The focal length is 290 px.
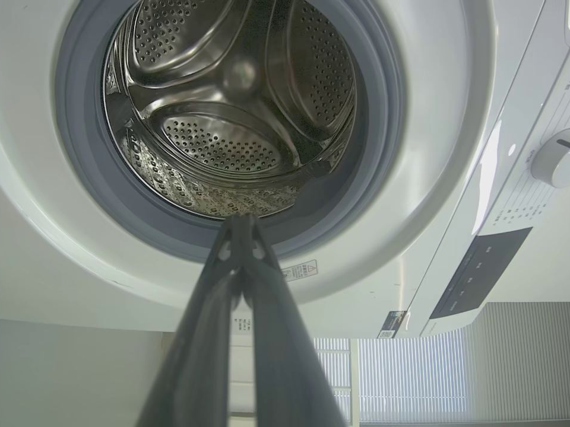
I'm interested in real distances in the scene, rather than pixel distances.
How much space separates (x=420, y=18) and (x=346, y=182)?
0.532 feet

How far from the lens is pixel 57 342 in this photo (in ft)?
2.243

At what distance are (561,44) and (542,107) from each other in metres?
0.054

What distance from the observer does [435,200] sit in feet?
1.103

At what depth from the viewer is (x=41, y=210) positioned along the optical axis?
1.049 ft

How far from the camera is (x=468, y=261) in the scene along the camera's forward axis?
39.2 cm

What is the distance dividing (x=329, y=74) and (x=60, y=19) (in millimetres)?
507

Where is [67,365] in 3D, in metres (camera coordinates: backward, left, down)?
(-0.723, 0.587, 0.418)

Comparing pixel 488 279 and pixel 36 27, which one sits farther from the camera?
pixel 488 279

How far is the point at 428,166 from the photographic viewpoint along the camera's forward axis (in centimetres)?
32.5

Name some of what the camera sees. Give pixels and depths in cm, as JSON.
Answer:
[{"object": "dial", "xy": [563, 156], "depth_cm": 29.6}]

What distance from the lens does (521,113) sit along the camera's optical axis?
0.942ft

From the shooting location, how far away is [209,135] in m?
0.695

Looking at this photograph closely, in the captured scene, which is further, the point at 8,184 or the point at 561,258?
the point at 561,258

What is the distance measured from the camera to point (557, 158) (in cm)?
29.9

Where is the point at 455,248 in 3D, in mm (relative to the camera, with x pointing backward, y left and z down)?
(-375, -202, 42)

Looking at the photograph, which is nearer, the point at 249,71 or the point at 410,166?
the point at 410,166
